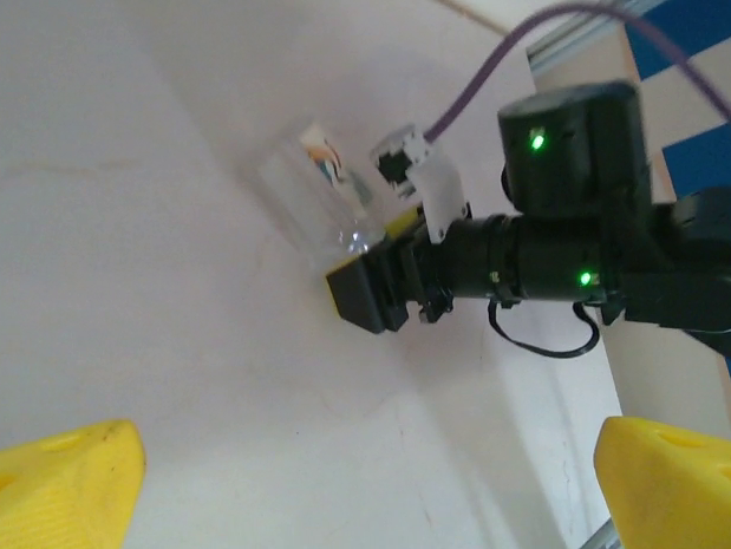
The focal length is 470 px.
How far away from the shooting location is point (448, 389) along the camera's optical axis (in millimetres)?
449

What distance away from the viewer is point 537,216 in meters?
0.274

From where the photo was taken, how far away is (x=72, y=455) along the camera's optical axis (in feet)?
0.247

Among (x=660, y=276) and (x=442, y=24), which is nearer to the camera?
(x=660, y=276)

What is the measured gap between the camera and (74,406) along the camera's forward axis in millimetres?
251

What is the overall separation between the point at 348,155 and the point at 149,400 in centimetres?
27.1

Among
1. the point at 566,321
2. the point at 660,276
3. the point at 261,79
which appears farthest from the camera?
the point at 566,321

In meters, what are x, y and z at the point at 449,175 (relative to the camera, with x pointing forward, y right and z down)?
(0.318, 0.057, -0.068)

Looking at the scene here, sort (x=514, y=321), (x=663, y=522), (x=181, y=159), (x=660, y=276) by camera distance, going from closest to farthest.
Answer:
(x=663, y=522) < (x=660, y=276) < (x=181, y=159) < (x=514, y=321)

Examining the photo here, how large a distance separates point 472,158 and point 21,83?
457 millimetres

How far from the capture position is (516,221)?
295 mm

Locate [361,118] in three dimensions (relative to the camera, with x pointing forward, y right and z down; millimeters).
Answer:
(458, -4, -154)

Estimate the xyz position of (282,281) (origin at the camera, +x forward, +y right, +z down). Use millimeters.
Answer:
(356, -63, 5)

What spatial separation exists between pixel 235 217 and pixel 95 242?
0.097 metres

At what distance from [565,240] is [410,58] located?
36.2cm

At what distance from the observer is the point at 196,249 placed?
31.7 cm

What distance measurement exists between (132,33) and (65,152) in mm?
108

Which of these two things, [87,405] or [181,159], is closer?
[87,405]

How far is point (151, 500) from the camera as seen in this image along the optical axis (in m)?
0.265

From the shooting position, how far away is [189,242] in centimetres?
31.5

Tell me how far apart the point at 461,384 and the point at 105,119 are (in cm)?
37.6

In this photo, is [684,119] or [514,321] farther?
[684,119]

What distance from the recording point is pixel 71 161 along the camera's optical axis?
278mm
